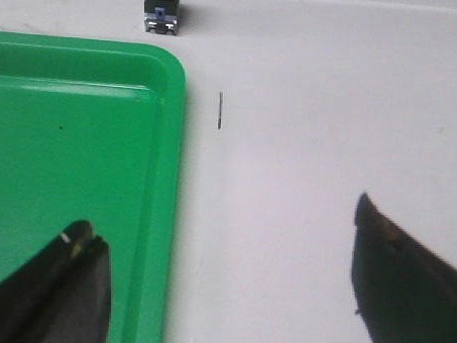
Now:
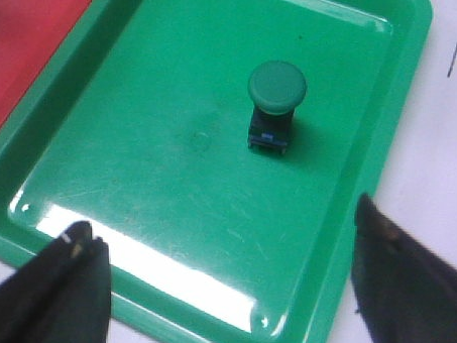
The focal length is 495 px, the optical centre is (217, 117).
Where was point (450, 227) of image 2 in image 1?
[255, 283]
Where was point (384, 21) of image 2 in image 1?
[144, 89]
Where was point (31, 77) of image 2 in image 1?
out of view
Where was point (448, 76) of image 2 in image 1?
[219, 127]
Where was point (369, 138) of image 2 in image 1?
[148, 218]
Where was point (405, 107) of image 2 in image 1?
[184, 171]
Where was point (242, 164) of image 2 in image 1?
hidden
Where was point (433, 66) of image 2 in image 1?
[202, 121]
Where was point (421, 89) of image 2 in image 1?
[196, 147]
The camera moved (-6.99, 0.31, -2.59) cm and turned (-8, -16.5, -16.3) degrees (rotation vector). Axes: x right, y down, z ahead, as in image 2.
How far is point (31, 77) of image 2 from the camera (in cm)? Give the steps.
Match in image 1: out of view, so can't triangulate
Depth by eye ≈ 38.0 cm
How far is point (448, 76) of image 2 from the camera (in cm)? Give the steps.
Match in image 1: (219, 127)
Lens distortion: small
Without the rotation = (219, 127) rotated by (8, 16.5, 16.3) degrees = (372, 78)
Disparity in x = 372 − 448 = -76 px
Pixels from centre = 372 − 217 = 155 px
Depth = (focal length × move right − pixels from centre × move ahead) ÷ disparity = (495 × (-6.99) − 155 × (-2.59)) ÷ (-76) = (-3460.05 − (-401.45)) ÷ (-76) = -3058.6 ÷ (-76) = 40.2 cm
